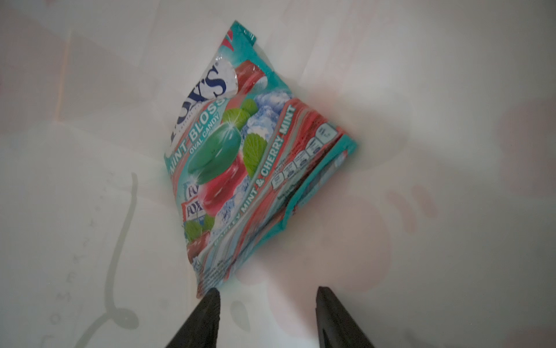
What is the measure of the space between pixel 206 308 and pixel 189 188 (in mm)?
95

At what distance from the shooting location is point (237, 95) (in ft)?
0.435

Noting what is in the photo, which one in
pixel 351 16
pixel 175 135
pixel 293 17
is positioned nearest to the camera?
pixel 351 16

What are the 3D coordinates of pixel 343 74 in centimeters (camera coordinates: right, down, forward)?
(4.1, -5.8, 10.6)

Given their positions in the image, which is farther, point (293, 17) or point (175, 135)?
point (175, 135)

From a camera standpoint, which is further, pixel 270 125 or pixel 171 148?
pixel 171 148

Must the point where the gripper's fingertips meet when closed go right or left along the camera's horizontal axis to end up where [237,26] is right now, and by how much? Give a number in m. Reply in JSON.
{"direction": "left", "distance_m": 0.022}

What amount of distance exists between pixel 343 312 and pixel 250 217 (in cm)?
6.7

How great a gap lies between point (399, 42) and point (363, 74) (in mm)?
17

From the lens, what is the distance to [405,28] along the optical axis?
87 mm

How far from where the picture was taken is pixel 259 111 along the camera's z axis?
0.119 meters

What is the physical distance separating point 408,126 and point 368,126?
0.68 inches

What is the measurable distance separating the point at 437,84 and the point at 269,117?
0.078 meters

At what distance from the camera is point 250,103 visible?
0.123 metres

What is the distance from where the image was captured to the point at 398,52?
0.089 meters

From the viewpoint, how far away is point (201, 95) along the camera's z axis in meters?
0.158

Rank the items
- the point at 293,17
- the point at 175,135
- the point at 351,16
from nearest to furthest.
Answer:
1. the point at 351,16
2. the point at 293,17
3. the point at 175,135

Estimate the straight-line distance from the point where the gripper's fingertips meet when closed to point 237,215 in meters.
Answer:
0.050

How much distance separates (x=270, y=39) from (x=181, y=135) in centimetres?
10.0

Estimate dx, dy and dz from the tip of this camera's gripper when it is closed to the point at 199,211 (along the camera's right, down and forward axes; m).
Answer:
(-0.051, -0.033, 0.053)

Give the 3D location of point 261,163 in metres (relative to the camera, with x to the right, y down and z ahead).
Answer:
(-0.004, -0.013, 0.118)

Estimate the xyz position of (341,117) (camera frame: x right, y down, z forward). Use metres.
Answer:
(0.041, -0.037, 0.110)

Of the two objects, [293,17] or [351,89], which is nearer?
[351,89]

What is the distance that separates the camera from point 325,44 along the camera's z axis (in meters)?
0.111

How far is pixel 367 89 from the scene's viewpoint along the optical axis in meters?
0.099

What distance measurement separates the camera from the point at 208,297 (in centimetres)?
8.5
